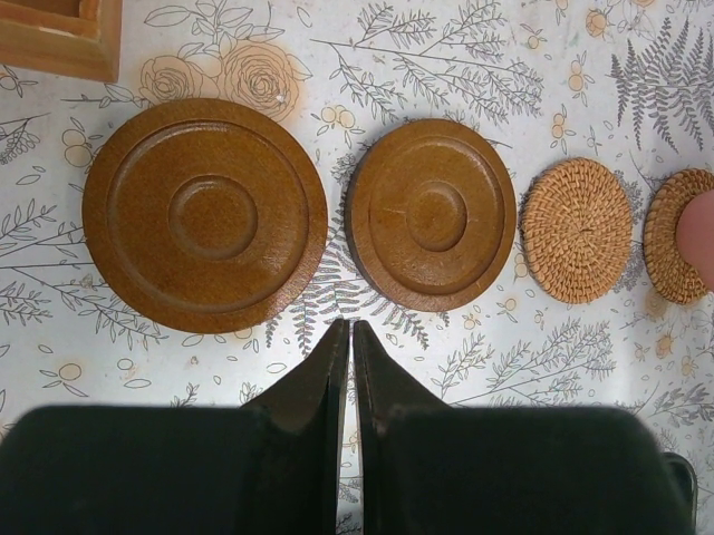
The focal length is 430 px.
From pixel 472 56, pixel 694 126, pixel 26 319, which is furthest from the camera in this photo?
pixel 694 126

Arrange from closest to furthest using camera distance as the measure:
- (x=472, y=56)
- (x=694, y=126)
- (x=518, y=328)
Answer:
(x=472, y=56), (x=518, y=328), (x=694, y=126)

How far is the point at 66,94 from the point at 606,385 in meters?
0.380

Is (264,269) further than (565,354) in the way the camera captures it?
No

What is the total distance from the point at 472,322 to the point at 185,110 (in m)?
0.200

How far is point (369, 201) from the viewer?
0.230 meters

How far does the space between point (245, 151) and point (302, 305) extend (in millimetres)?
84

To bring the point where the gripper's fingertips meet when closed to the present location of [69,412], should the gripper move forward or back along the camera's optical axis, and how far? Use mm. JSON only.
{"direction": "back", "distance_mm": 116}

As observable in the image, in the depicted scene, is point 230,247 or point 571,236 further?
point 571,236

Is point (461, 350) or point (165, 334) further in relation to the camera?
point (461, 350)

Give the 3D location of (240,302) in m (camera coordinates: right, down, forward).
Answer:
(-0.057, 0.014, 0.208)

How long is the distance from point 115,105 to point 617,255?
322mm

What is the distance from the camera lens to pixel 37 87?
0.181 meters

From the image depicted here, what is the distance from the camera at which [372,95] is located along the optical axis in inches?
9.31

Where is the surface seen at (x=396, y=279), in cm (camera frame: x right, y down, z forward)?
(2.0, 0.3, 24.0)

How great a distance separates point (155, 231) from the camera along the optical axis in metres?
0.194

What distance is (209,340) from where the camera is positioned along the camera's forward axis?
8.51 inches

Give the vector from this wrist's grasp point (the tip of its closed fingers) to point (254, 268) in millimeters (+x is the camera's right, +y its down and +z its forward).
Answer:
(-47, -21, 62)

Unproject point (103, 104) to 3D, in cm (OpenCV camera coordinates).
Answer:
(-11.4, -7.5, 19.0)

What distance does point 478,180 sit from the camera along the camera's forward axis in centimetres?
25.6

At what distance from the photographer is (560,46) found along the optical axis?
0.282 m

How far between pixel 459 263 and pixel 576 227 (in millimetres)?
99

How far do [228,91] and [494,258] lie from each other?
17.5cm

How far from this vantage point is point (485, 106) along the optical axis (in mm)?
265

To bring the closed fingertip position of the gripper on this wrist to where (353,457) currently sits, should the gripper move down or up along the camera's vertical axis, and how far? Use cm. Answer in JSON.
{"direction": "down", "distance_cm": 8.9}

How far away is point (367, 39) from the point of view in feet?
0.764

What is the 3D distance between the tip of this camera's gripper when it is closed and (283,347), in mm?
92
